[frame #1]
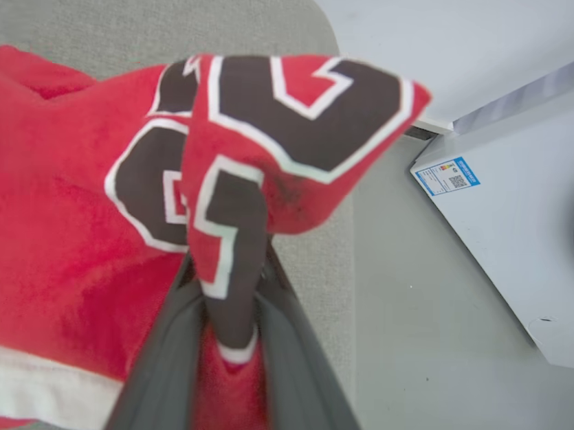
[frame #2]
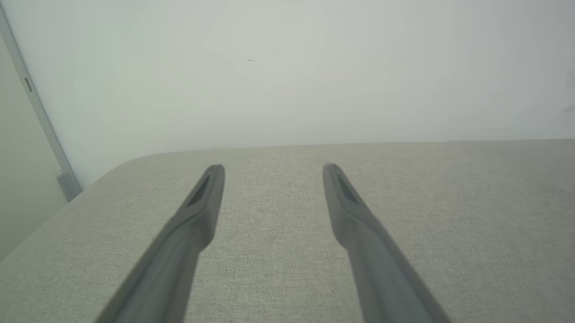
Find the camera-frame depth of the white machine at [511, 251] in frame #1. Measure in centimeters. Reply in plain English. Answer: Estimated at 82 centimetres.
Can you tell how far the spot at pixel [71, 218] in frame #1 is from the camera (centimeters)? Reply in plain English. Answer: Around 13 centimetres.
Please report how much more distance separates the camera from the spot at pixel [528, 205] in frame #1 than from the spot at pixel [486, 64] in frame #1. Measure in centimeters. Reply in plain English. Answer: by 14 centimetres
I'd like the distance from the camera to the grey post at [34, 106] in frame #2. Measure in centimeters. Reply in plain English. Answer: Maybe 66 centimetres.
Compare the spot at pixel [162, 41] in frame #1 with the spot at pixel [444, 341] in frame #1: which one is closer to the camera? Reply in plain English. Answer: Pretty sure it's the spot at pixel [162, 41] in frame #1.
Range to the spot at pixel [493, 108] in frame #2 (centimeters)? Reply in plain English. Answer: Estimated at 65 centimetres.
